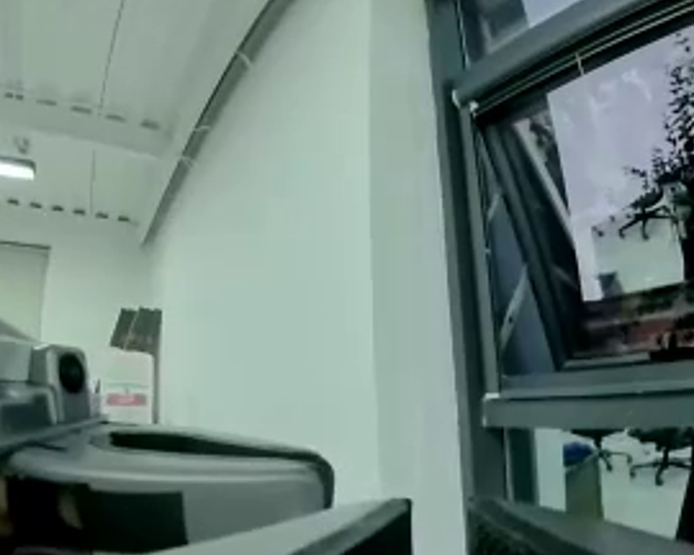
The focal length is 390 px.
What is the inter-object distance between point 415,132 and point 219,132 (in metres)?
1.566

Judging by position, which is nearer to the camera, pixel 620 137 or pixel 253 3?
pixel 620 137

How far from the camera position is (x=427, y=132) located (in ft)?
3.215

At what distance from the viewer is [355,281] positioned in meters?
0.806

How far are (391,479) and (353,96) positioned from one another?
2.883 feet

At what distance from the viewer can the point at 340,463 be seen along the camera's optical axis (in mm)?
761

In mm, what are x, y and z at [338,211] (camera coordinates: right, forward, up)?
(-23, 908, 152)

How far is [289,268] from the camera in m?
1.084

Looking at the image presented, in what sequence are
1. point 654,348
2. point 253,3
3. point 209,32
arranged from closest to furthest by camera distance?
point 654,348 → point 253,3 → point 209,32

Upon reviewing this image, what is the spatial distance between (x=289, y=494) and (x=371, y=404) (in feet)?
2.022

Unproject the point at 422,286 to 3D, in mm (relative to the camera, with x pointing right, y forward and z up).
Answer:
(164, 837, -19)

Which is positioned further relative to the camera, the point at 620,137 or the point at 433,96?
the point at 433,96

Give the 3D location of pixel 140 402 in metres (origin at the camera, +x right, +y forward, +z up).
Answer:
(-1.078, 1.886, -0.612)

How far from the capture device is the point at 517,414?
2.420 feet

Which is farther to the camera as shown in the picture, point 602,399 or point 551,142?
point 551,142

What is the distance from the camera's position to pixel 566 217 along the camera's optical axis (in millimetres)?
724

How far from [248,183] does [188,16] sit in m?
1.094

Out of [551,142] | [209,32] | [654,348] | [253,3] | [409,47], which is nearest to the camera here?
[654,348]

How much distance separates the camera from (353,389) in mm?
761

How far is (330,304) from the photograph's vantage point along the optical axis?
877 millimetres

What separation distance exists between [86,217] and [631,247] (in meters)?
4.734

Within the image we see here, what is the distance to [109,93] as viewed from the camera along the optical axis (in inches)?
90.70

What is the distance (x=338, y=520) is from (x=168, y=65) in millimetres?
2650
